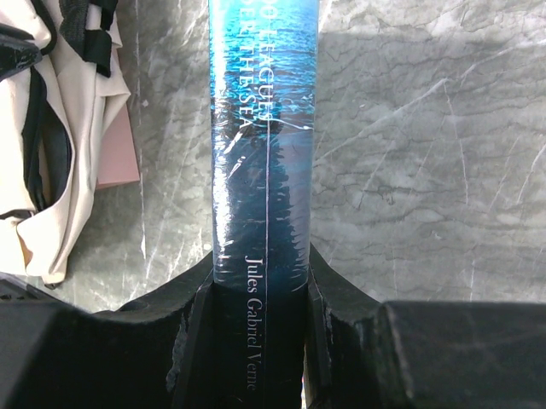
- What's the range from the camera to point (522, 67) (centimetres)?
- About 16.3cm.
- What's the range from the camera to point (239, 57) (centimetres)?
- About 7.9cm.
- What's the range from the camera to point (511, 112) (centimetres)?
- About 16.8cm.
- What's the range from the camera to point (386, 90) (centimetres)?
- About 19.7cm.
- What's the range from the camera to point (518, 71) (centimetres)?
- About 16.4cm.
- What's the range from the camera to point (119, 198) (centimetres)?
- About 34.5cm.
